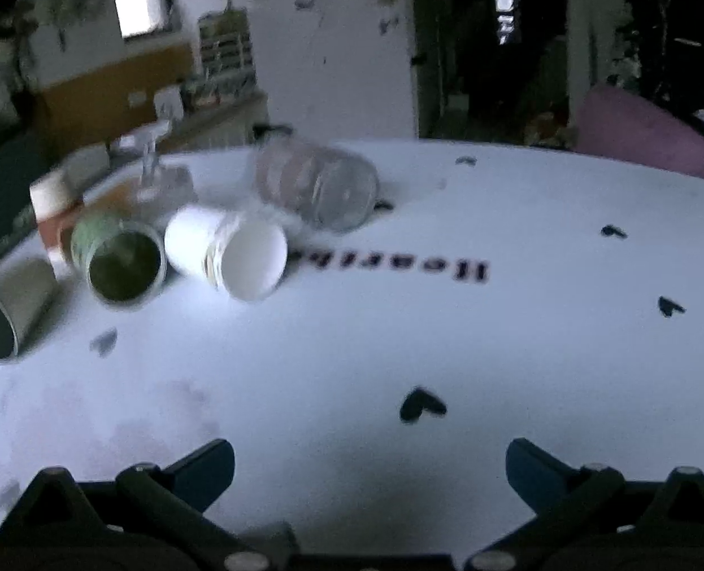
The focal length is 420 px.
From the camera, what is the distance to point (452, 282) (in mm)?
302

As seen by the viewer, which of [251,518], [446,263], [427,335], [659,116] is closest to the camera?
[251,518]

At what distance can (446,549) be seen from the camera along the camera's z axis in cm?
14.9

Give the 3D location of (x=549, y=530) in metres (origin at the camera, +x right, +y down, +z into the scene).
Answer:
(0.034, 0.041, 0.057)

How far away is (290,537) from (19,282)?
0.337 m

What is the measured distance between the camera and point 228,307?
12.27 inches

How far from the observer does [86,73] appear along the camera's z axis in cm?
190.5

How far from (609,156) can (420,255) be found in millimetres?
914

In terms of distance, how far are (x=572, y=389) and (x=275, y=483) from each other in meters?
0.170

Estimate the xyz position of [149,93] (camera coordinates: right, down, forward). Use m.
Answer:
(-1.394, -1.362, 2.445)

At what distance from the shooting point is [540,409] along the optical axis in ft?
0.660

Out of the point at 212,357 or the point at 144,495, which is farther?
the point at 212,357

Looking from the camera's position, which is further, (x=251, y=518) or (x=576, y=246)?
(x=576, y=246)

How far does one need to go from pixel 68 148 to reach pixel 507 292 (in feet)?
8.180

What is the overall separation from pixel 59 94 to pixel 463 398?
258.2cm

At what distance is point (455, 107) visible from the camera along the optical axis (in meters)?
3.750

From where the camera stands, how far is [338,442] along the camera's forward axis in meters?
0.203

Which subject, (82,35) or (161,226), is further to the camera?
(82,35)

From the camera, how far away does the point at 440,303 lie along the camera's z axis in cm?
28.4

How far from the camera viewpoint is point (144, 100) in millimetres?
2415

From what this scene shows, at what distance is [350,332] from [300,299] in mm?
54

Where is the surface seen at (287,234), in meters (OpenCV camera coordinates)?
(-0.061, -0.049, 0.394)

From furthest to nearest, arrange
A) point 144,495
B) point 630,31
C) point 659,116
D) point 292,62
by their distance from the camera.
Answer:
point 292,62 → point 630,31 → point 659,116 → point 144,495
